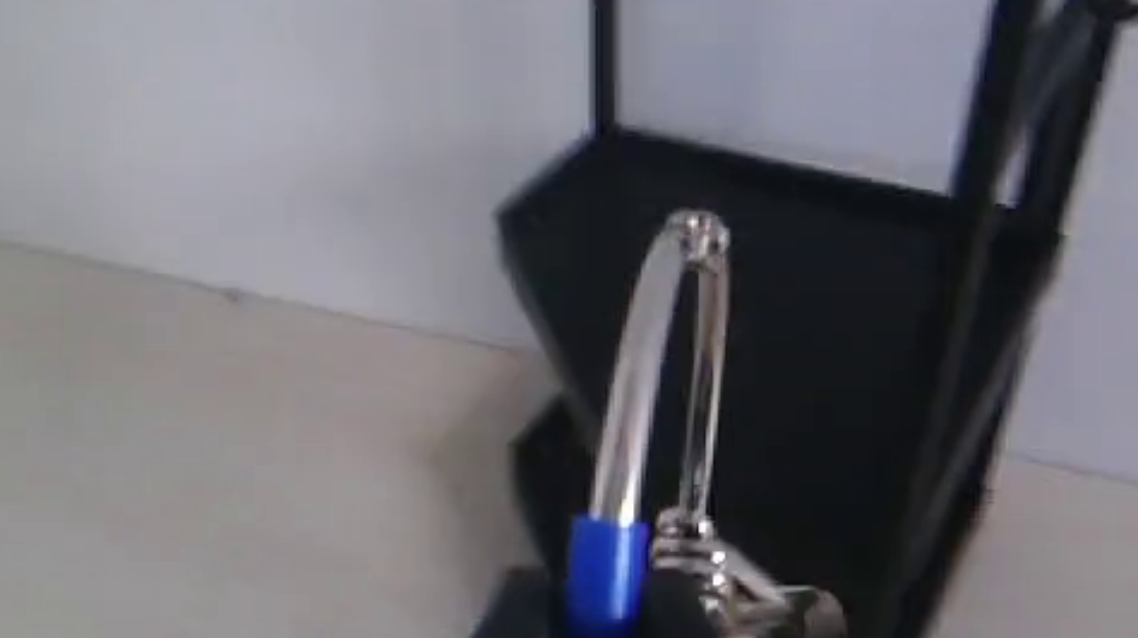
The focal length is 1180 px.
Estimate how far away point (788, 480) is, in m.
0.418
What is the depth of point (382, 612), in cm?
60.9
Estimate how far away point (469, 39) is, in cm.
63.9
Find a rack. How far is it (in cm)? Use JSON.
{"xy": [860, 418], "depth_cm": 44.3}
